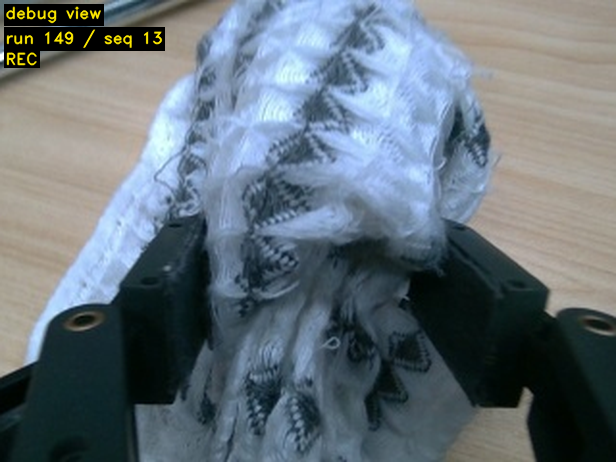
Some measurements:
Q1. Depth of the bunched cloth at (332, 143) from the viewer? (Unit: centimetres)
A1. 7.4 centimeters

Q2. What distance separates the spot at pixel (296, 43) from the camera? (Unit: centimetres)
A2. 8.7 centimeters

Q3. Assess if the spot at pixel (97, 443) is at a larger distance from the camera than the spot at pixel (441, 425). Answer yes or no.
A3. No

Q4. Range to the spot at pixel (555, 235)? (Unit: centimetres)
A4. 13.8 centimeters

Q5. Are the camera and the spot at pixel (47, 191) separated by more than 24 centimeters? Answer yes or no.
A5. No

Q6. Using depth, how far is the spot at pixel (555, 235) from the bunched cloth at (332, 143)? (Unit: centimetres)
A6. 9.9 centimeters

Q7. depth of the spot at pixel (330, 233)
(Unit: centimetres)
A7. 7.0 centimeters

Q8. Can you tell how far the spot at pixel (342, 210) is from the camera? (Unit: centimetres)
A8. 7.1 centimeters

